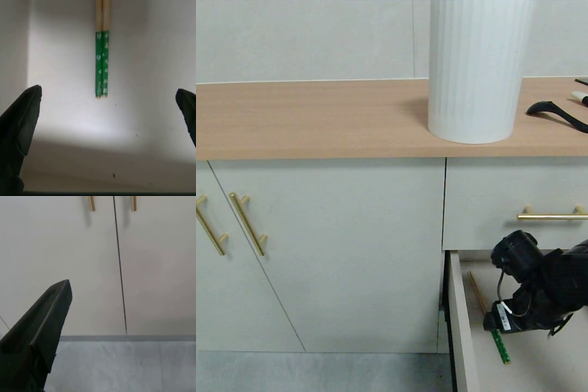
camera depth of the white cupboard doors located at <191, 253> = 445mm
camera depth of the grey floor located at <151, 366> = 698mm
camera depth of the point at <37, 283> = 571mm
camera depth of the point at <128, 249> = 462mm
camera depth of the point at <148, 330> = 647mm
